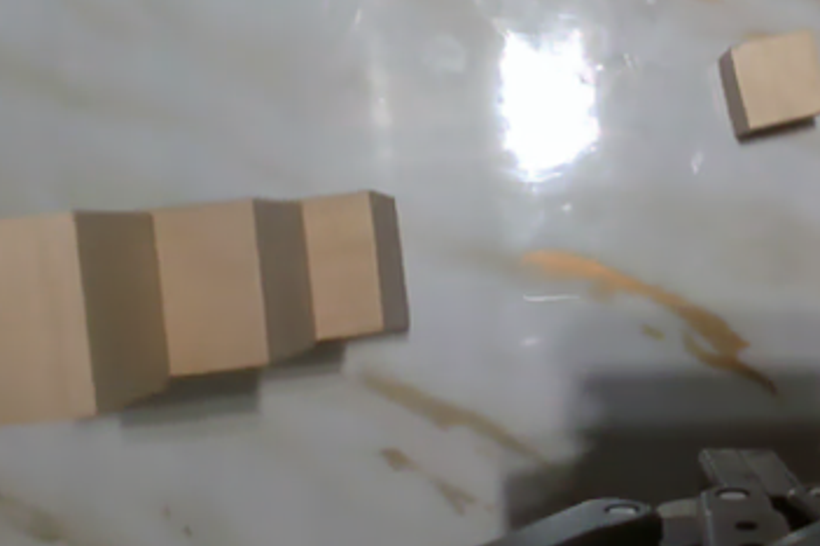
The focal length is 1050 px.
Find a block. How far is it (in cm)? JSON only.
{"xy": [22, 297], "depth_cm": 25.5}
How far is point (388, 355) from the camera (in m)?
0.399
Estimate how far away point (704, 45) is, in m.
0.399
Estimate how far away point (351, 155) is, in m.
0.399
